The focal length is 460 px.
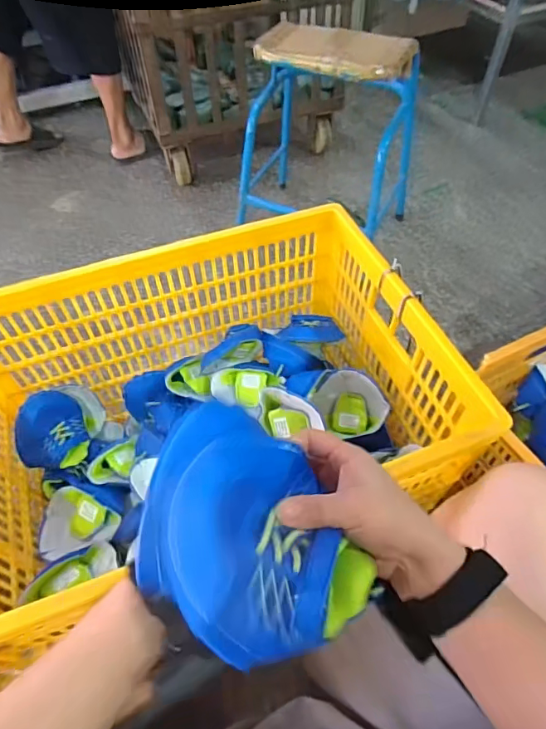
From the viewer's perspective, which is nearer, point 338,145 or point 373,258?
point 373,258

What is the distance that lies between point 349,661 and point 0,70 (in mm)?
1789

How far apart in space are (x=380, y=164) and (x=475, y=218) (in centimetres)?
54.8

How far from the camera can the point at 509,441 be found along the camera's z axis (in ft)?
2.106

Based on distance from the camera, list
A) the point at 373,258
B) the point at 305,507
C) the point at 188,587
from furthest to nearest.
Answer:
the point at 373,258
the point at 305,507
the point at 188,587

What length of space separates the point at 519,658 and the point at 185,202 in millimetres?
1447

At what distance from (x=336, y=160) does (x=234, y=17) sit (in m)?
0.584

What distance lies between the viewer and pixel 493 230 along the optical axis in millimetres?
1387

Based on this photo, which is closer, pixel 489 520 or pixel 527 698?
pixel 527 698

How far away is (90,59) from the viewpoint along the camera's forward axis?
4.622ft

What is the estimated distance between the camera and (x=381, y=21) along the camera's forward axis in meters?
2.217

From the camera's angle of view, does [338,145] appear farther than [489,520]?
Yes

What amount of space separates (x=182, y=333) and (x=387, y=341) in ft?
1.239

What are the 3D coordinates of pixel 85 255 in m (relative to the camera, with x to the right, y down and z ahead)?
(-0.536, -0.311, 1.319)

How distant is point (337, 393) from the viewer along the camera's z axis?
82.6cm

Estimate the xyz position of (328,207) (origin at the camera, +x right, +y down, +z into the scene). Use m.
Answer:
(0.093, -0.264, 0.781)

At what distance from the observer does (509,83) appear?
1.790m

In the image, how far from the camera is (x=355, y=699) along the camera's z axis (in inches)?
18.79

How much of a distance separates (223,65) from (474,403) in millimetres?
1487

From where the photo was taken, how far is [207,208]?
1.466 metres

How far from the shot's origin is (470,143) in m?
1.691

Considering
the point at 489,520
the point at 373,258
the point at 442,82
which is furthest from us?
the point at 442,82

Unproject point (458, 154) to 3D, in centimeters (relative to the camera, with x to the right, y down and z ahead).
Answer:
(66.0, -74.8, 164.5)
